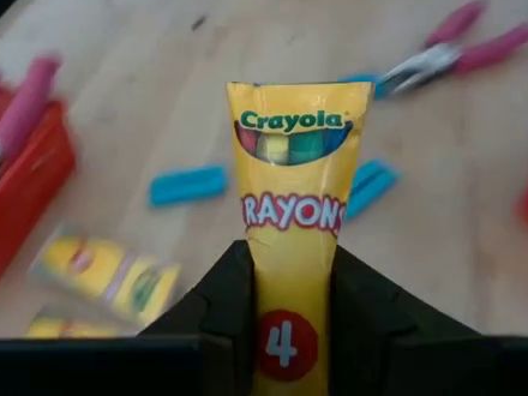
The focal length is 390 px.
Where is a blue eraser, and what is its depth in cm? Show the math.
Pixel: (191, 184)
Endpoints: (151, 192), (226, 177)
Size in pixels = √((226 − 151)² + (192 − 177)²) = 76 px
True size ≈ 5.4 cm
Depth = focal length × true size / size in pixels = 390 × 5.4 / 76 = 27.7 cm
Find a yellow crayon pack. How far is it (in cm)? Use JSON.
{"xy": [298, 121], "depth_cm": 8.2}
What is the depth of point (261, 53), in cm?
35.4
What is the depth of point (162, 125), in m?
0.321
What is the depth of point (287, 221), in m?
0.081
